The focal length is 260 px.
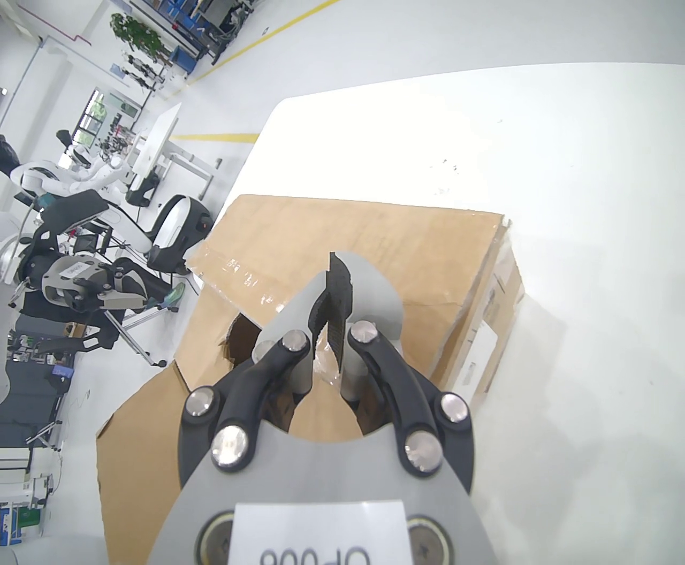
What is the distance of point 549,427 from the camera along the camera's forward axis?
200 millimetres

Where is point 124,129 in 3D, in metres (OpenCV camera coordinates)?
(-4.397, -3.063, 5.209)

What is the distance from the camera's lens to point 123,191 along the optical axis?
4042 millimetres

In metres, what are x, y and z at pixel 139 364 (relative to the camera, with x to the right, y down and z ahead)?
(-1.824, 0.873, 2.383)

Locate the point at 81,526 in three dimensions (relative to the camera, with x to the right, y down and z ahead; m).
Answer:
(-2.512, 2.562, 2.204)

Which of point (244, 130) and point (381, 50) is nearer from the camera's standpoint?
point (381, 50)

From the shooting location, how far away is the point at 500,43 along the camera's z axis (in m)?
1.014

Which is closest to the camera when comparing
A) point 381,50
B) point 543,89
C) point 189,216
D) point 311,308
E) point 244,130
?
point 311,308

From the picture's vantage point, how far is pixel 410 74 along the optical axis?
4.245ft

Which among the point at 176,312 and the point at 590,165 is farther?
the point at 176,312

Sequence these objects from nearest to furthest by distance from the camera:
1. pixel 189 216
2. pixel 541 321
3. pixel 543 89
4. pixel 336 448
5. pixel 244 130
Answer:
pixel 336 448 → pixel 541 321 → pixel 543 89 → pixel 189 216 → pixel 244 130

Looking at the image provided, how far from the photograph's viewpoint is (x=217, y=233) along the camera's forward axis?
0.303 metres

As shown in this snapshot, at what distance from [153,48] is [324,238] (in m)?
7.105

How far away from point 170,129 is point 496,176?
7.042 feet

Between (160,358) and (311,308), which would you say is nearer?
(311,308)

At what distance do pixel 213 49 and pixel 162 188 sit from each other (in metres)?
2.691

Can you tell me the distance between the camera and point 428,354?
12.3 centimetres

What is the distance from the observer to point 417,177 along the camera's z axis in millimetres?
361

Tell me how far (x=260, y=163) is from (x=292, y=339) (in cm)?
71.2

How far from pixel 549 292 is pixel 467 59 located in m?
1.391

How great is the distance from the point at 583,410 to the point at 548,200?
0.196 meters

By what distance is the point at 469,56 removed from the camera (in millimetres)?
1100

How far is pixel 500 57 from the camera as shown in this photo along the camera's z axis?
0.995m
